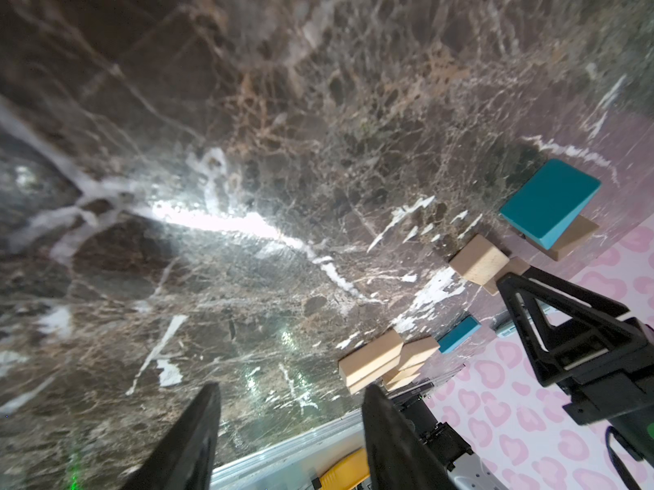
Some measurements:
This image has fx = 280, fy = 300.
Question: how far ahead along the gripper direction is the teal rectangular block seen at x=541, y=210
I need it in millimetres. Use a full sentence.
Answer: The gripper's remaining advance to be level with the teal rectangular block seen at x=541, y=210 is 100 millimetres.

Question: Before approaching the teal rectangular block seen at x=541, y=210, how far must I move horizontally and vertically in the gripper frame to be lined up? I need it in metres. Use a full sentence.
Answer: To center the teal rectangular block seen at x=541, y=210 on the tool axis, the gripper moves 0.157 metres right and 0.029 metres up.

